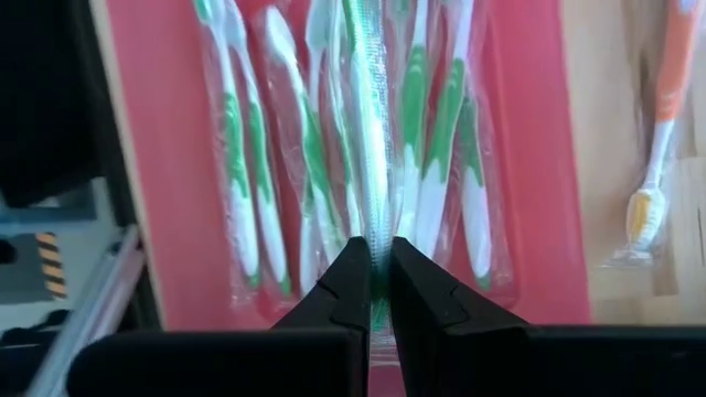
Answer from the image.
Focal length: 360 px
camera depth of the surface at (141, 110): 17.0 cm.
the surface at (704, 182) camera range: 17.6 cm.
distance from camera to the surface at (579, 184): 18.8 cm.
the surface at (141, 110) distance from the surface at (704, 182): 27.7 cm.
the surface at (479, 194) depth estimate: 18.7 cm.
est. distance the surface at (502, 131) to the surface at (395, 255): 13.2 cm.
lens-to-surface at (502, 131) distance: 19.2 cm.
